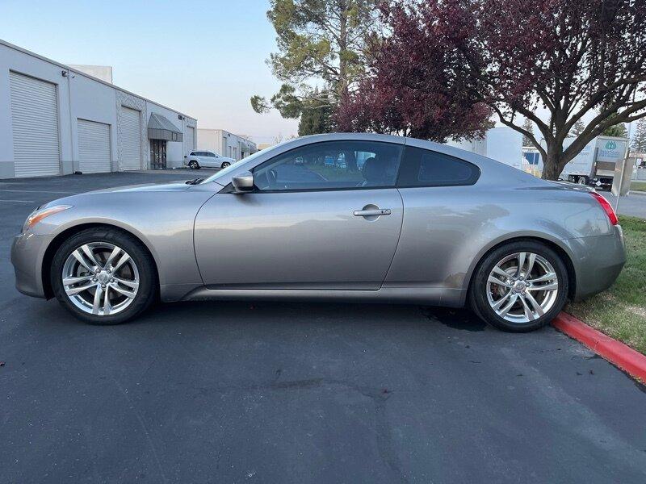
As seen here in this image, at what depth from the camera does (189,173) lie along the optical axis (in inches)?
1537

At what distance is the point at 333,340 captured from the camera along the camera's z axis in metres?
3.71

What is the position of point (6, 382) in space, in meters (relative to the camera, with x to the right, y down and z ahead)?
(-1.90, 0.84, 2.94)

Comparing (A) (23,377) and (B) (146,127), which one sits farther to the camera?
(B) (146,127)

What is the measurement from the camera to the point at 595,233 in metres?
3.93

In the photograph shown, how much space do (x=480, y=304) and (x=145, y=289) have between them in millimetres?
2642

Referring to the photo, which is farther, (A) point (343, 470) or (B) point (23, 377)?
(B) point (23, 377)

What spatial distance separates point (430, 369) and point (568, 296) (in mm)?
1617

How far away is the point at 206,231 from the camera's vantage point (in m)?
3.72

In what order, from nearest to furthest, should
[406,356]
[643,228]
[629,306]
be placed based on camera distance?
[406,356] < [629,306] < [643,228]

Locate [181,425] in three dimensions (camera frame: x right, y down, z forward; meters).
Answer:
(-0.74, 0.96, 2.56)

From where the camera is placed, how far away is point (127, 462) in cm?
225

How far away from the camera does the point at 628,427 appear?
8.67 ft

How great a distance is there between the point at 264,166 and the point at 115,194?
3.98ft

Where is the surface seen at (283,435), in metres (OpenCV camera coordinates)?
(-0.20, 0.98, 2.49)

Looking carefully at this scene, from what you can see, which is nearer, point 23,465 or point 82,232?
point 23,465

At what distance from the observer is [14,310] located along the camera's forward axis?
4223mm

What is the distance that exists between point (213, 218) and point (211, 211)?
2.2 inches

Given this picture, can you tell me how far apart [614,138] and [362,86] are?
679 inches

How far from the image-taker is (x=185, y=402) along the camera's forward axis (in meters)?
2.79

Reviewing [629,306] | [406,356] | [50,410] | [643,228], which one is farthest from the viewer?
[643,228]

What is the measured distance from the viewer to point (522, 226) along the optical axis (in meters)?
3.81

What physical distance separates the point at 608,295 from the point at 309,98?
31.4 meters
